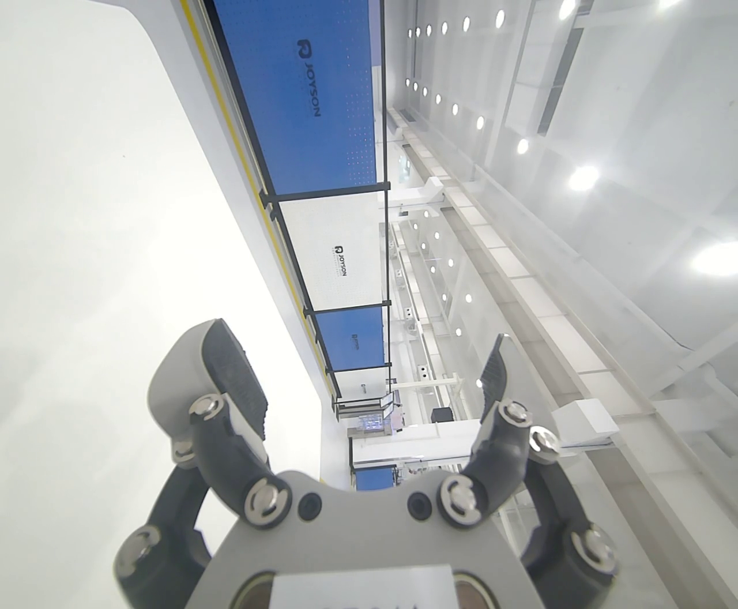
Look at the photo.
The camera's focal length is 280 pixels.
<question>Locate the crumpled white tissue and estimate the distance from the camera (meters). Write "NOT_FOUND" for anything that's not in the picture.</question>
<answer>NOT_FOUND</answer>
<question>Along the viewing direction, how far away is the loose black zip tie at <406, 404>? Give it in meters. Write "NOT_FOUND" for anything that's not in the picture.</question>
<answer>NOT_FOUND</answer>
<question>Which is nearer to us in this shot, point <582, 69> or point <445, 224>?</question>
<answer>Point <582, 69>.</answer>
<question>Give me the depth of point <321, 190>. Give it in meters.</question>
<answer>2.20 m.</answer>
